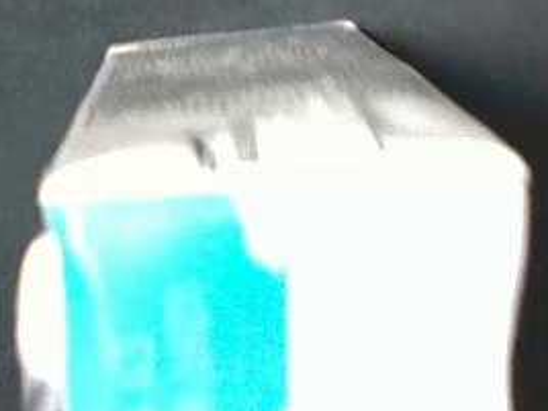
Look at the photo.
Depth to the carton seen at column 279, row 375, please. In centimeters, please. That's 10.7 cm.
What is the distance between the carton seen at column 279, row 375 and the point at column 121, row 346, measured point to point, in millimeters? Close to 14 mm.
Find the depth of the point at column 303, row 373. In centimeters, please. Depth: 10.7 cm.
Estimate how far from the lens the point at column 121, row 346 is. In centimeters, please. Approximately 10.4 cm.
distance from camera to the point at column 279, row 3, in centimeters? Maybe 20.8 cm.
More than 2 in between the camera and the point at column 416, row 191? yep
